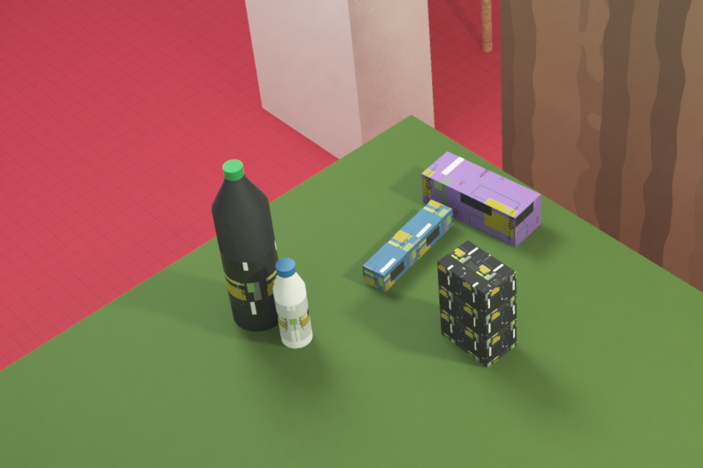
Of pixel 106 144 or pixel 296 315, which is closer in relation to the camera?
pixel 296 315

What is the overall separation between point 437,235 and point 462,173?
117 mm

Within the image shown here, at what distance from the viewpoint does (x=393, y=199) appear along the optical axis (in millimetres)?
2431

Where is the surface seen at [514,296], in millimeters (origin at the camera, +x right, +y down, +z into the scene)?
(244, 94, 2076)

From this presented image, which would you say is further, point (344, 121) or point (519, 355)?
point (344, 121)

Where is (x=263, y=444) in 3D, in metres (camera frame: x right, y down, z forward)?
(-0.131, 0.313, 2.052)

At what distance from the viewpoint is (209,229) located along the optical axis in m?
3.563

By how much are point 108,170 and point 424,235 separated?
5.510 feet

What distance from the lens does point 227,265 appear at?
7.024ft

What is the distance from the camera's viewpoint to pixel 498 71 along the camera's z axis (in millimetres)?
3956

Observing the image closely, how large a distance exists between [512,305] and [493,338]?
0.059m

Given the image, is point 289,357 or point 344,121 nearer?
point 289,357

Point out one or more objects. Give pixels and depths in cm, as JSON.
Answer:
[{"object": "bottle", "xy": [246, 248], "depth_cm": 210.0}]

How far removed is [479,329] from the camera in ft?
6.832

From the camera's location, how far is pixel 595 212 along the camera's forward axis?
274.8 centimetres

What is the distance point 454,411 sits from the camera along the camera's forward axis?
6.784 ft

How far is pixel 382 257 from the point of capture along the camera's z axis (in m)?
2.269

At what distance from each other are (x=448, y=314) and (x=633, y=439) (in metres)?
0.338
